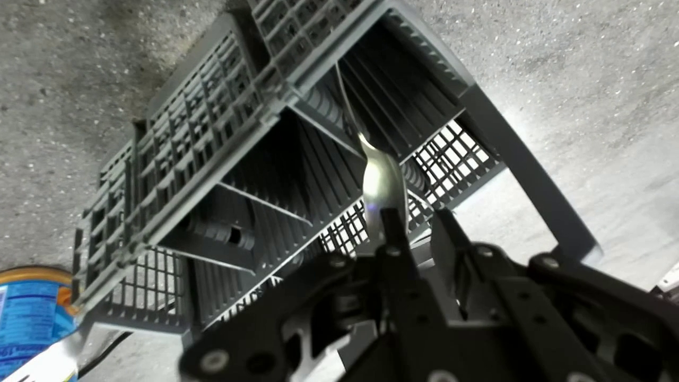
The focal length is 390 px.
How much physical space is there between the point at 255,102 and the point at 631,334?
5.60 inches

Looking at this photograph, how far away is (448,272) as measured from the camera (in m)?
0.146

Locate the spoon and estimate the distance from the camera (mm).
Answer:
[383,182], 185 mm

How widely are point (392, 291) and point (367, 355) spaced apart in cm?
1.8

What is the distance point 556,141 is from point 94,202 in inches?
19.11

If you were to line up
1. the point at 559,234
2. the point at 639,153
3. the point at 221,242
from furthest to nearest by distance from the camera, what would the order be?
the point at 639,153 > the point at 221,242 > the point at 559,234

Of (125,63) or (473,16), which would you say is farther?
(473,16)

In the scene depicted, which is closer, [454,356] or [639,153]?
[454,356]

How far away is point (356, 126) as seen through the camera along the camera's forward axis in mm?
200

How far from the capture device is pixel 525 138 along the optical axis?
17.68 inches

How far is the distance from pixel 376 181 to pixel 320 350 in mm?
92

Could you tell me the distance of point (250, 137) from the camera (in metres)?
0.153

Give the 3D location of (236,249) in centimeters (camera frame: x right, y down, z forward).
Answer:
(-6.2, 3.4, 22.7)

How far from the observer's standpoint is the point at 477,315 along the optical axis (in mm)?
117

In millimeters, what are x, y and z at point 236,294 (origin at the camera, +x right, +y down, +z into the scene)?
(-63, 61, 232)

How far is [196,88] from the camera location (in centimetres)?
20.6

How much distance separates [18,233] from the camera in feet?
0.941

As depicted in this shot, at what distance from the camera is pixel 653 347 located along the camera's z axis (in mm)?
95
